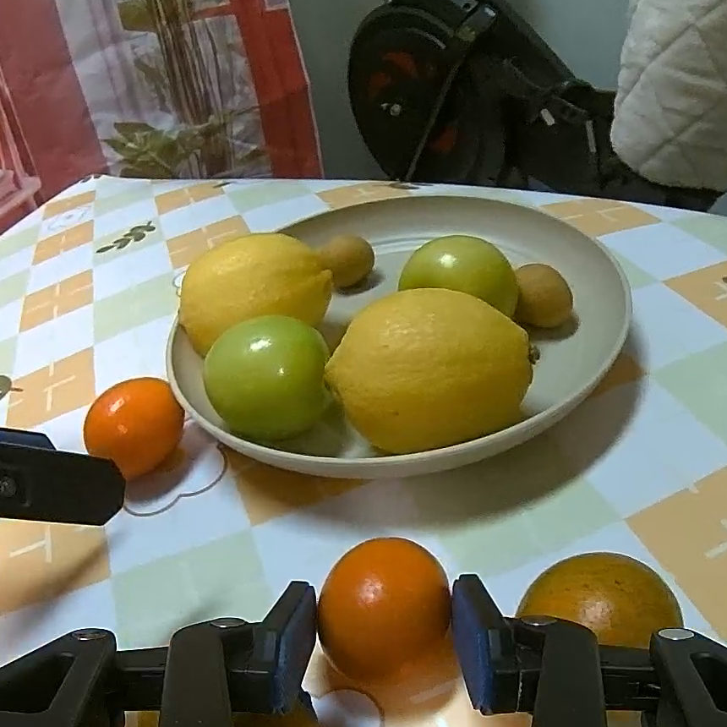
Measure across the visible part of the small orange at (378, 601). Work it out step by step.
True size ≈ 2.9 cm
Edge pixels: (349, 551), (412, 659)
Size in the image = √((412 - 349)² + (659 - 551)²) = 125 px
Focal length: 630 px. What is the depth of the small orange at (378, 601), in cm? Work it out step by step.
Depth = focal length × true size / size in the image = 630 × 2.9 / 125 = 14.6 cm
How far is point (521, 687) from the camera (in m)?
0.10
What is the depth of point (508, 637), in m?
0.10
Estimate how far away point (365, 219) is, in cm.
32.6
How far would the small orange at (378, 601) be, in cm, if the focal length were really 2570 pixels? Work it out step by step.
Depth = focal length × true size / size in the image = 2570 × 2.9 / 125 = 59.6 cm
